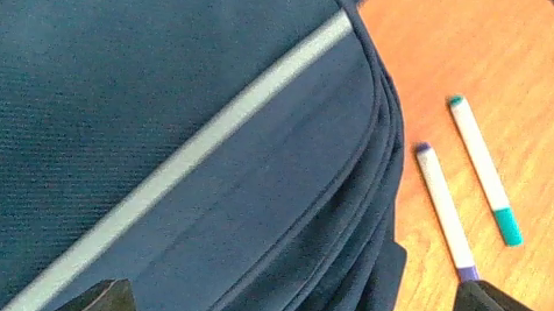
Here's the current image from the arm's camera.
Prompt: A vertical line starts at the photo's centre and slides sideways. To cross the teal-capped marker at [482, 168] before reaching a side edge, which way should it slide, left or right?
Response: right

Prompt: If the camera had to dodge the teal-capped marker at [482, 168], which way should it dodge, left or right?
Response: left

